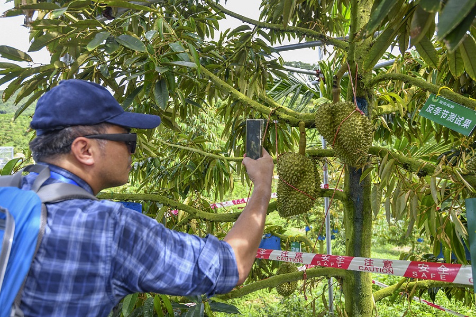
**Question:** What's the grasp width for the durian fruit seen at (296, 180)? Answer in a sentence.
**Answer:** The estimated width of the durian fruit seen at (296, 180) is 0.12 m.

**Question:** Where along the depth axis is the blue baseball cap seen at (84, 109), counting from the camera? Answer in a sentence.
**Answer:** From the lens, the blue baseball cap seen at (84, 109) is about 1.30 m away.

**Question:** Give me the depth of the smartphone seen at (254, 138). Tell me briefly.
**Answer:** The depth at the smartphone seen at (254, 138) is 1.61 m.

**Question:** what depth is the sunglasses seen at (118, 138) at
Answer in a sentence.
**Answer:** The sunglasses seen at (118, 138) lie at roughly 1.33 m from the camera.

**Question:** how long the durian fruit seen at (296, 180) in real life
Answer in a sentence.
**Answer:** The longest visible dimension of the durian fruit seen at (296, 180) is 0.28 m.

